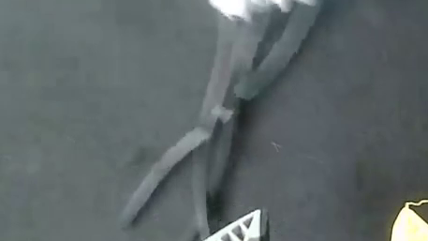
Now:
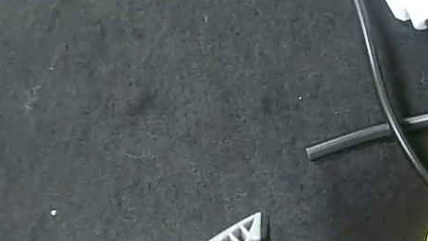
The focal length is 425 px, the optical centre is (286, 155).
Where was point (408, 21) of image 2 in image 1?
moved
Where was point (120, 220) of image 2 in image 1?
out of view
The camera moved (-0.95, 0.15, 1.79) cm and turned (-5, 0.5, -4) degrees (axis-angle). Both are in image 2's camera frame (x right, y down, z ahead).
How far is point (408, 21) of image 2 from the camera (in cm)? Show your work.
Match in image 1: it moved, so can't triangulate
Depth by eye ≈ 14.9 cm
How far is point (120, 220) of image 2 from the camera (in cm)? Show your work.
Match in image 1: out of view, so can't triangulate
Depth by eye ≈ 17.6 cm
